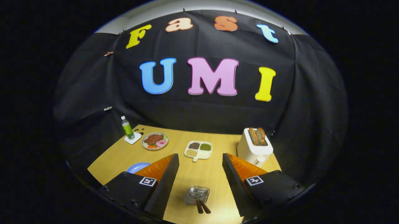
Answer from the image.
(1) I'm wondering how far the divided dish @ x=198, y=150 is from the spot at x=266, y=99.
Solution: 66 cm
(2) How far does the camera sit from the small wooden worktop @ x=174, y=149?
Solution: 63 cm
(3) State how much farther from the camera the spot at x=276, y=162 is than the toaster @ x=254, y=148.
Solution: 9 cm
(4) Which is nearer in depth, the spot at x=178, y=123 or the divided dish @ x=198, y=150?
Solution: The divided dish @ x=198, y=150
